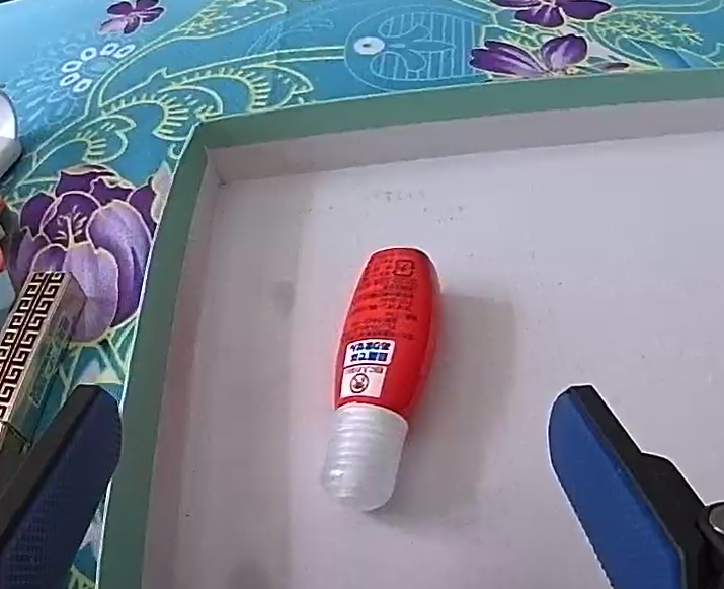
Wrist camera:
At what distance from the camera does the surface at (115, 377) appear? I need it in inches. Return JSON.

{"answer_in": 8}

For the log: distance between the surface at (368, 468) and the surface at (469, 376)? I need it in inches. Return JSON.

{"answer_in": 2}

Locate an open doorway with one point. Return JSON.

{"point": null}

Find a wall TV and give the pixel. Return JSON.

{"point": null}

